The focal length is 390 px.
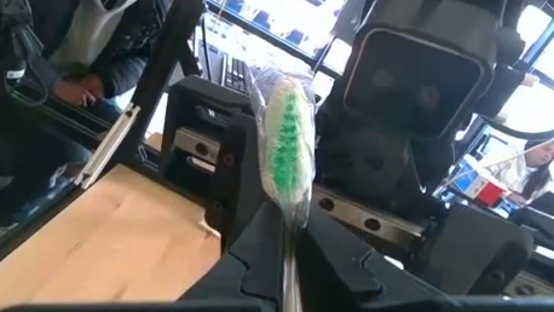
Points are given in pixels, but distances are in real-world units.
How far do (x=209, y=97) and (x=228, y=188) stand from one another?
40 mm

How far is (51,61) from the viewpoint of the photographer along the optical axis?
1162 millimetres

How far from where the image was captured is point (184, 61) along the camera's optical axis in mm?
594

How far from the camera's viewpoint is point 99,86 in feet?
4.147

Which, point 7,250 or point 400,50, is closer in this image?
point 400,50

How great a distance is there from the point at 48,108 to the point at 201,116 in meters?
0.608

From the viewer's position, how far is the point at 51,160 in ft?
3.361

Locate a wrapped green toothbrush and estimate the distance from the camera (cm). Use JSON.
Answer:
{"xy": [284, 143], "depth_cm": 9.6}

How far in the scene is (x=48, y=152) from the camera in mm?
1021

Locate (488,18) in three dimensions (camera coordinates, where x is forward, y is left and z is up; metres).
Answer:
(0.155, -0.081, 0.053)

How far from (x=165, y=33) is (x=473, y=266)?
540 mm

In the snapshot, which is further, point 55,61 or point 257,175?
point 55,61

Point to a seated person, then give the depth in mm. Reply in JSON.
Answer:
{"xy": [58, 40], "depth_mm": 1129}

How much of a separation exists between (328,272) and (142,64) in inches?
55.70

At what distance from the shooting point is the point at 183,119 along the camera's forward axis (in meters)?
0.180

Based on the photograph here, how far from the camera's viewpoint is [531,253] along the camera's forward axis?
0.144 m

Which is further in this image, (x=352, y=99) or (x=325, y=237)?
(x=352, y=99)

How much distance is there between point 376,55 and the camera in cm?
15.1

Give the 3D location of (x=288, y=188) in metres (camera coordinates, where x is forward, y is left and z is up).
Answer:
(0.094, -0.003, -0.008)
